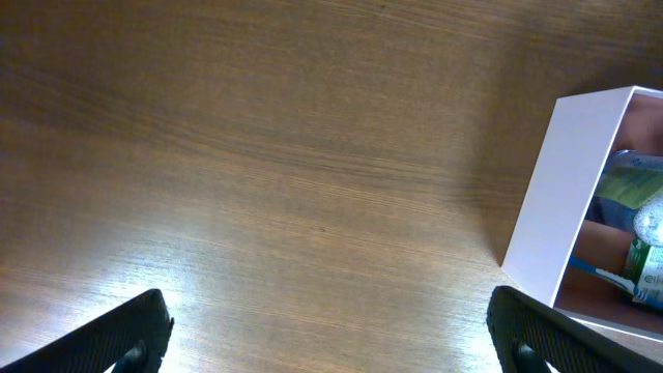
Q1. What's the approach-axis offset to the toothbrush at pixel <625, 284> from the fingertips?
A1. Roughly 198 millimeters

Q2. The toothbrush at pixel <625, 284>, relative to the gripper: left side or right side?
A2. Right

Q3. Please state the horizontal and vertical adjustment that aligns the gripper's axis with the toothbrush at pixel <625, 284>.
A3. Right: 305 millimeters, then down: 172 millimeters

